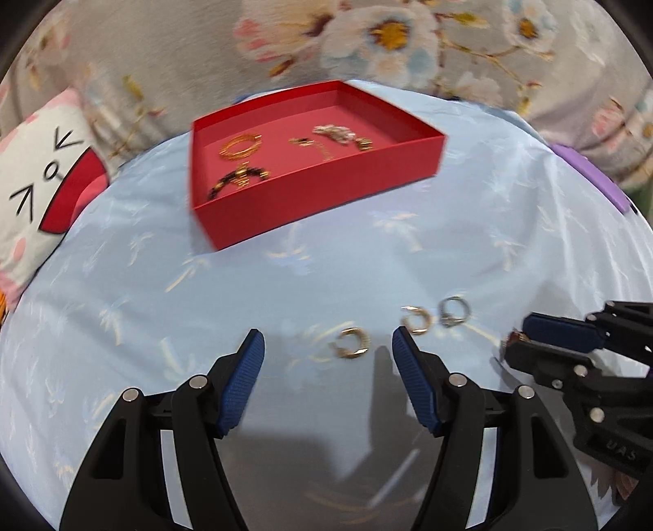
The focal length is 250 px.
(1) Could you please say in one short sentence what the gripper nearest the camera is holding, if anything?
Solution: The gripper isn't holding anything.
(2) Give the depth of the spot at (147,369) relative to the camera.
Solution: 12.7 centimeters
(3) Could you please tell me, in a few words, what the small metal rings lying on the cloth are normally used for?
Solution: Wearing as jewellery
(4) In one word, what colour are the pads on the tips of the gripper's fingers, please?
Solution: Blue
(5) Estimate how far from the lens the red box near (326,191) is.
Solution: 20.4 centimeters
